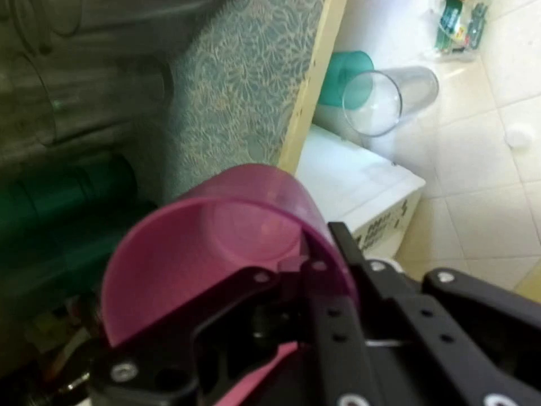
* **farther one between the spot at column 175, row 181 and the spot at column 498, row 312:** spot at column 175, row 181
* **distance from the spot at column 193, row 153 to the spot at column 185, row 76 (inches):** 3.3
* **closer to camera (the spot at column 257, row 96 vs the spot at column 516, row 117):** spot at column 257, row 96
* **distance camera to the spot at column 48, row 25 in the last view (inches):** 12.0
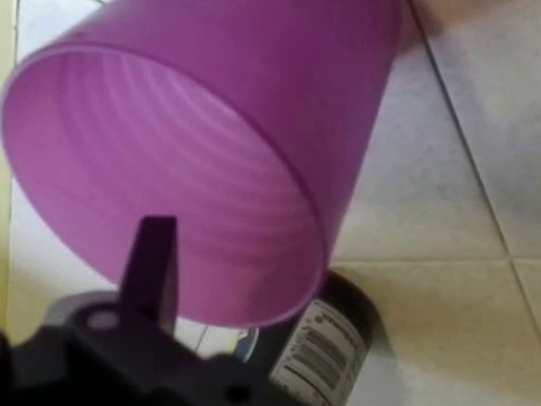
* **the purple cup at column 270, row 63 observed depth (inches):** 5.5
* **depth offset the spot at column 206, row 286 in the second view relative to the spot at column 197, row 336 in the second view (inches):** -6.8
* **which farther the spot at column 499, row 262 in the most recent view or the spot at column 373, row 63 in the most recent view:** spot at column 499, row 262 in the most recent view
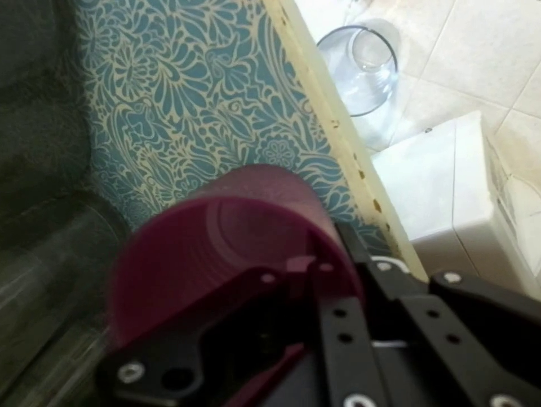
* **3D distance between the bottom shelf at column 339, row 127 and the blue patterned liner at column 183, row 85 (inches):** 3.3
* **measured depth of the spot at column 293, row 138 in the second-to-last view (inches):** 5.3
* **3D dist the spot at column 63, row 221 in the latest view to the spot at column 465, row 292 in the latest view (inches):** 9.3
